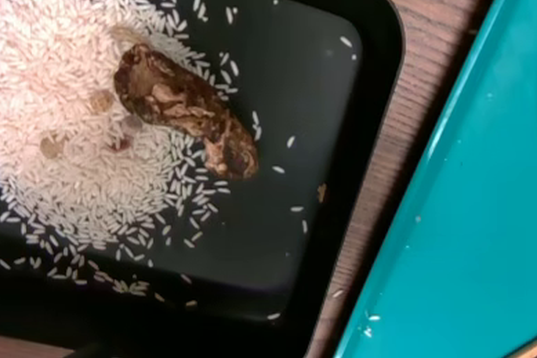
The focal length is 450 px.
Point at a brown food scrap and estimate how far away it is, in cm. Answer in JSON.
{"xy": [166, 96], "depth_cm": 18.7}
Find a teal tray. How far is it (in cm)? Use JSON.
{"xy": [512, 243], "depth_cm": 25.1}
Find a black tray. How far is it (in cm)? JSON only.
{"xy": [257, 268], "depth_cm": 24.2}
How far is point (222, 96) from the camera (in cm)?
21.2
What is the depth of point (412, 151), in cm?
23.2
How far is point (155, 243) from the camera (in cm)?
23.2
